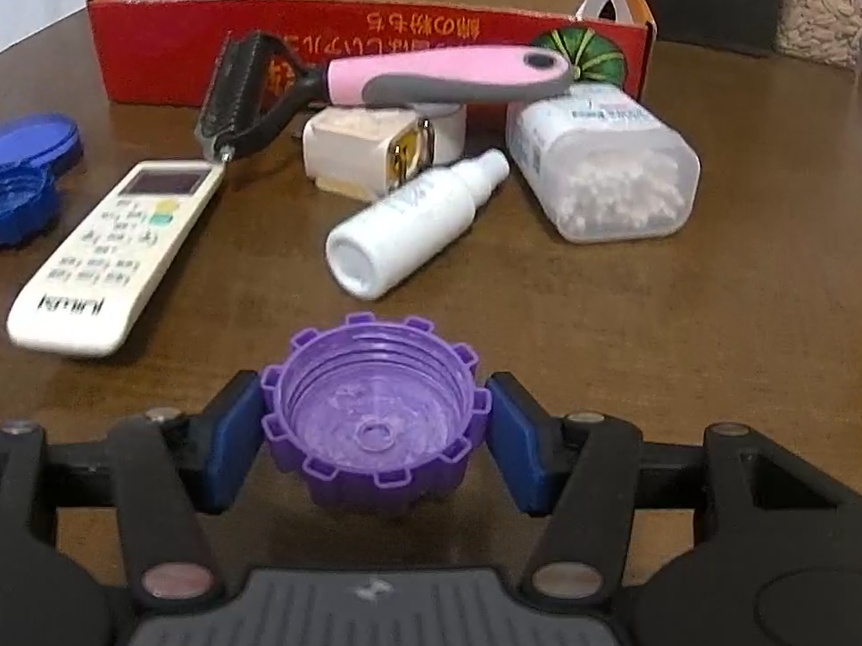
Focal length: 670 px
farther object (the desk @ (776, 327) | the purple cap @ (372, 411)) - The desk.
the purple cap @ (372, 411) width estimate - 4.4 cm.
